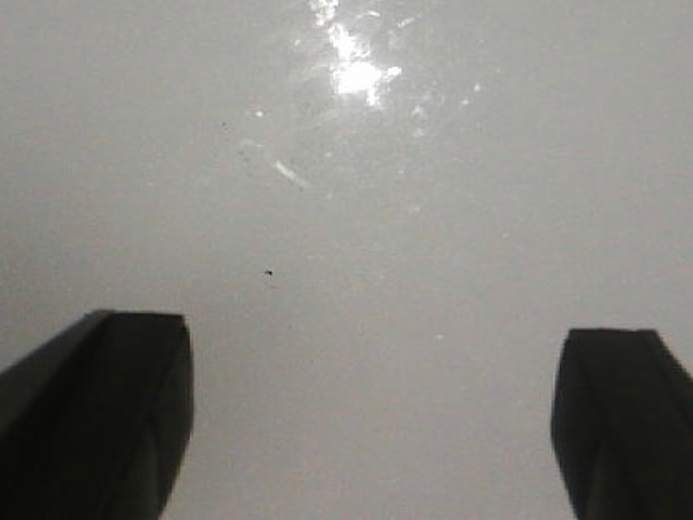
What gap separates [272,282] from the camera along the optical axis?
0.331m

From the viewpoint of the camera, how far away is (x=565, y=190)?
0.330 meters

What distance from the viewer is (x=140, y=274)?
1.109 feet

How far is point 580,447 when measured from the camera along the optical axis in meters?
0.102

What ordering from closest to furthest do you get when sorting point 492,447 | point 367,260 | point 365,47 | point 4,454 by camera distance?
1. point 4,454
2. point 492,447
3. point 367,260
4. point 365,47

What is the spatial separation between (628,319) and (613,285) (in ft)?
0.045

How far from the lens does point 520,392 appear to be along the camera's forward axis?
1.016 ft

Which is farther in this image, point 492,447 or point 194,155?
point 194,155

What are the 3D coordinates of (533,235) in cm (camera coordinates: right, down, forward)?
(7.5, -1.0, 32.6)

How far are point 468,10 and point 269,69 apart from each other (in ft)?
0.307

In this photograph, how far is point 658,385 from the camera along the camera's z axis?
3.83 inches

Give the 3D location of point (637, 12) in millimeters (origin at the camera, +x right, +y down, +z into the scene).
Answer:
(128, -109, 349)

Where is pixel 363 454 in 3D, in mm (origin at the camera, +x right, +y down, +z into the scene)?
(7, 71, 310)

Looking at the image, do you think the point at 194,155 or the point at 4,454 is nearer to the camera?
the point at 4,454

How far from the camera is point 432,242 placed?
1.081 ft

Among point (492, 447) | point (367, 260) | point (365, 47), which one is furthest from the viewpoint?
point (365, 47)

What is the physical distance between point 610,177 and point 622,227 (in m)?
0.022

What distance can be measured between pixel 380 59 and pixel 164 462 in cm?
28.0

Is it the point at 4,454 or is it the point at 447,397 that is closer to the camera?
the point at 4,454

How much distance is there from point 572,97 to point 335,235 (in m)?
0.117

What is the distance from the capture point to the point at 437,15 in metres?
0.358

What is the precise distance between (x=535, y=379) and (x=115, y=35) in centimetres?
23.8

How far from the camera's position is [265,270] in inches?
13.13
